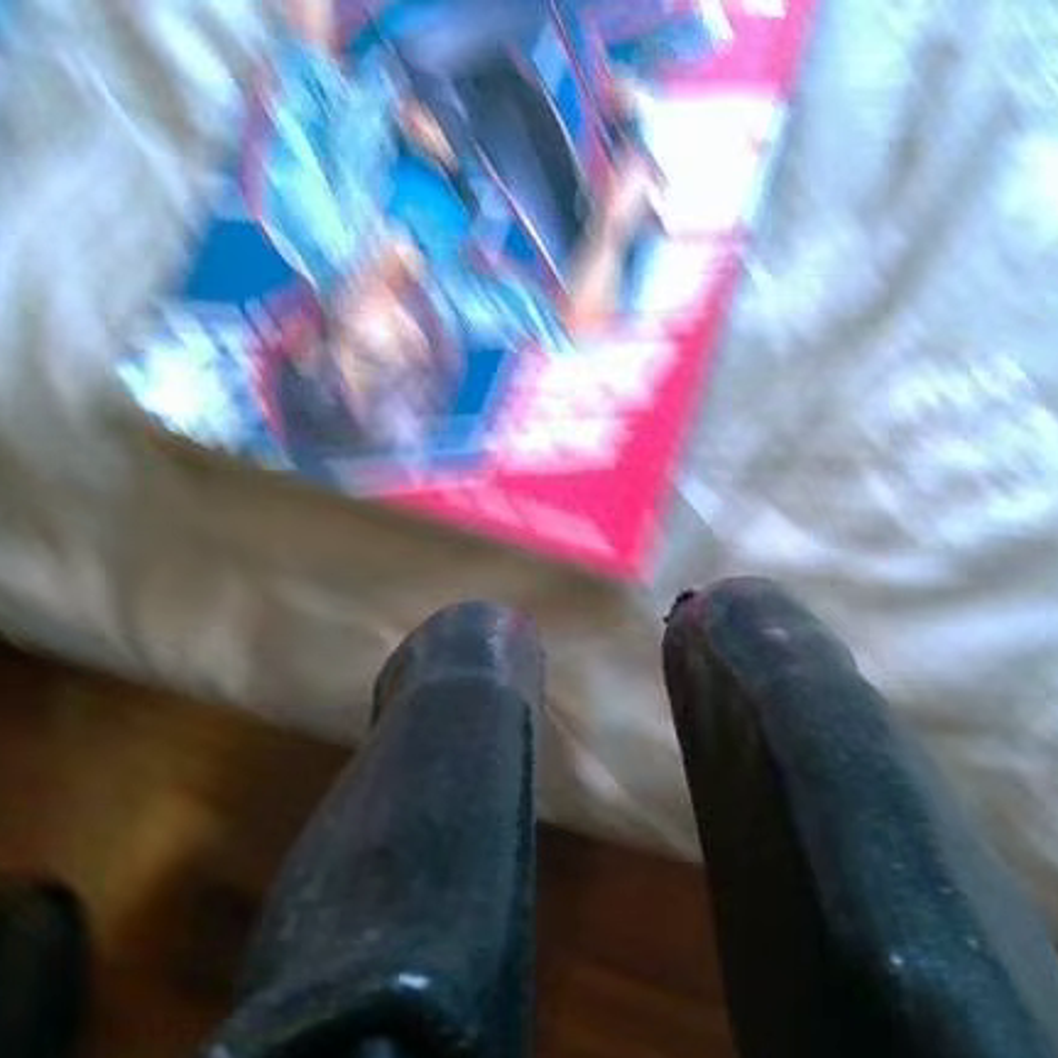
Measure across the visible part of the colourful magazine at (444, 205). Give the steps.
True span ≈ 14.7 cm
Edge pixels: (244, 144), (729, 293)
Apparent span = sqrt((729 - 244)^2 + (293 - 144)^2) = 507 px
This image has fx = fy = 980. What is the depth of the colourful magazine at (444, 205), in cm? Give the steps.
Depth = focal length * true span / apparent span = 980 * 14.7 / 507 = 28.4 cm
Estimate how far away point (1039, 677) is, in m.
0.292
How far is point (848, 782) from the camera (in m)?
0.063
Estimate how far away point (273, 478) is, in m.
0.280
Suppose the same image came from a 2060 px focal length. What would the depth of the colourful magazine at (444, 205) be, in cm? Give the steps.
Depth = focal length * true span / apparent span = 2060 * 14.7 / 507 = 59.7 cm
